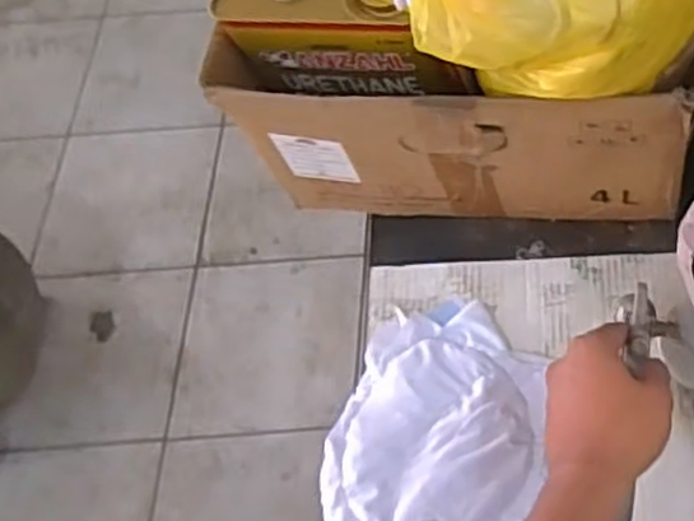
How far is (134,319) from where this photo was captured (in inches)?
64.85

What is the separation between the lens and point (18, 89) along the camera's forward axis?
1.903 meters

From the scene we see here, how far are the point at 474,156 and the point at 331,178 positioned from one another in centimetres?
14.9

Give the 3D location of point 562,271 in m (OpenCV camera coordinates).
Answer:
(0.193, 0.012, 0.771)

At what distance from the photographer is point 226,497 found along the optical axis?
1.500 metres

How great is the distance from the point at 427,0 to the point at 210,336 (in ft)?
3.782

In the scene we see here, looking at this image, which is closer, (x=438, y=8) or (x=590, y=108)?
(x=438, y=8)

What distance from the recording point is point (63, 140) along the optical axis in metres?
1.849

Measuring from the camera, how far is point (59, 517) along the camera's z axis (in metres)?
1.545

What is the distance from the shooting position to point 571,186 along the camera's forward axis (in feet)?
2.383

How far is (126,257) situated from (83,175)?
0.205 m

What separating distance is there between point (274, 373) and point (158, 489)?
8.98 inches

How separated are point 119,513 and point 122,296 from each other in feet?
1.171

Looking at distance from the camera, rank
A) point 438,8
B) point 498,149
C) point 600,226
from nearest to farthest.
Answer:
point 438,8 < point 498,149 < point 600,226

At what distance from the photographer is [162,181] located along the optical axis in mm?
1763

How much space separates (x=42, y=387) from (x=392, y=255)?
973mm

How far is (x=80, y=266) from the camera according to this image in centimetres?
171.8

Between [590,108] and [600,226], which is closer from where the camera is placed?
[590,108]

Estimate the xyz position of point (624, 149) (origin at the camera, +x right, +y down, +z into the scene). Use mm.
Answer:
(216, -85, 654)

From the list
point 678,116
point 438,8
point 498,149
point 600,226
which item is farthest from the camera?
point 600,226

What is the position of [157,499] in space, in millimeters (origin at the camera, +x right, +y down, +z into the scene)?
(-258, 350, 1510)

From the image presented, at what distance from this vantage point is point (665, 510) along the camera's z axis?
2.192 ft

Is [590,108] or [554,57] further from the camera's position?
[590,108]
